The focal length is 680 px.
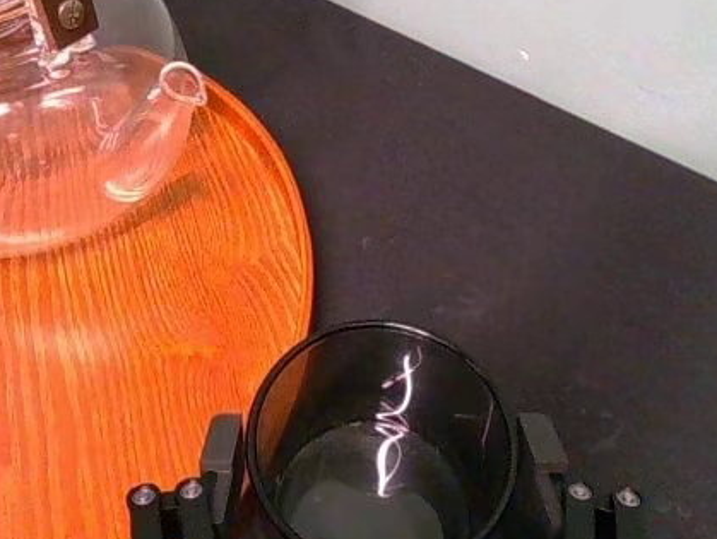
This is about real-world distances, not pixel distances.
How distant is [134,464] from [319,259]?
10.4 centimetres

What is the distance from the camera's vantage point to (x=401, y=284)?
0.267 m

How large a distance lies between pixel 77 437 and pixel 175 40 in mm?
157

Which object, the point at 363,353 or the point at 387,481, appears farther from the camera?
the point at 387,481

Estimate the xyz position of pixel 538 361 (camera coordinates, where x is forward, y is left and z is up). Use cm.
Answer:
(24.6, -6.5, -3.3)

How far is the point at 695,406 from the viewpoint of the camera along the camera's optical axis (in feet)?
0.772

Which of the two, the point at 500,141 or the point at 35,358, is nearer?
the point at 35,358

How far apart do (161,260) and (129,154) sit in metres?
0.047

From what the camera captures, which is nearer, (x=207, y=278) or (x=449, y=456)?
(x=449, y=456)

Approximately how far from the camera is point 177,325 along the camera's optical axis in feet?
0.815

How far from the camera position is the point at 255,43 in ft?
1.228

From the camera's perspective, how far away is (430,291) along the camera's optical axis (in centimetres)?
26.4

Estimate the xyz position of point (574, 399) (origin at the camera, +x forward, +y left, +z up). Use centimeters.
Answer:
(23.6, -7.5, -4.5)

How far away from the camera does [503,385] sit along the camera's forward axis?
23.9 centimetres

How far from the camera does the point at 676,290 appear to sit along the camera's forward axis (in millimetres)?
268

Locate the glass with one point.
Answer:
[385, 437]

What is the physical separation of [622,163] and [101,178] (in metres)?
0.230

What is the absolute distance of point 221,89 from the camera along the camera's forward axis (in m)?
0.317
